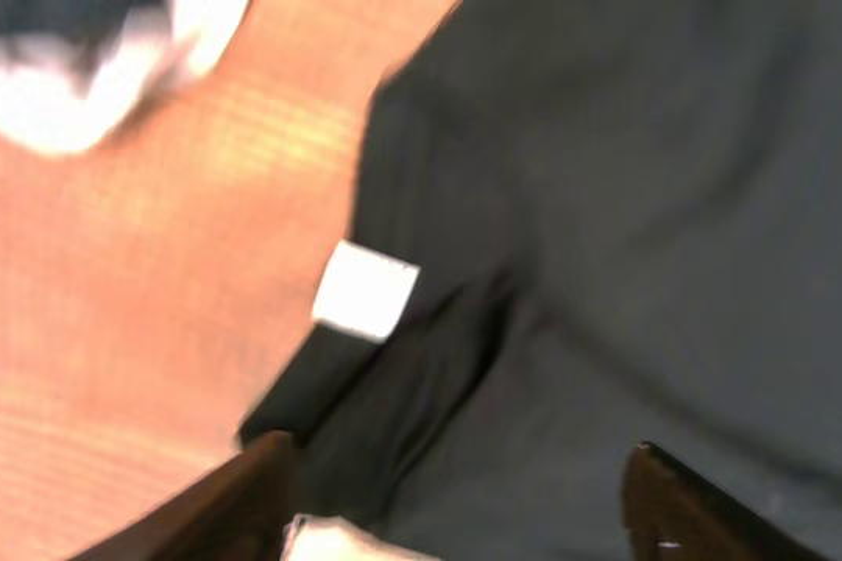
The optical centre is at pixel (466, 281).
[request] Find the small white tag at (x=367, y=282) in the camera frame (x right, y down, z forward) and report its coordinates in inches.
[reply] [-1.7, 0.0, 8.9]
